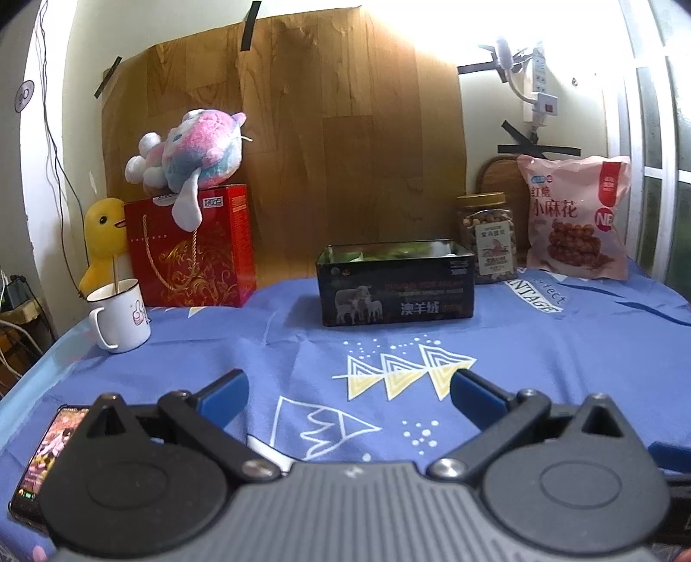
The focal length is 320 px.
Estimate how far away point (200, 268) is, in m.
0.469
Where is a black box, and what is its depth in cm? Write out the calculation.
Location: (426, 279)
Endpoints: (318, 286), (474, 278)
Size in the image = √((474 - 318)² + (286 - 278)²) = 156 px
Real size ≈ 19.5 cm
Distance from the camera = focal length × real size / size in the image = 320 × 19.5 / 156 = 40.0 cm
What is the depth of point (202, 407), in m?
0.094
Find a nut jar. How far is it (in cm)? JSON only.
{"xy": [486, 219], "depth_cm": 49.8}
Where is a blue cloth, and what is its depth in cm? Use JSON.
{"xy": [356, 393], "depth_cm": 28.5}
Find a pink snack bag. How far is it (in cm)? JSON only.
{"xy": [574, 238], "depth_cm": 46.7}
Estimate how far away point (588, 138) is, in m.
0.522
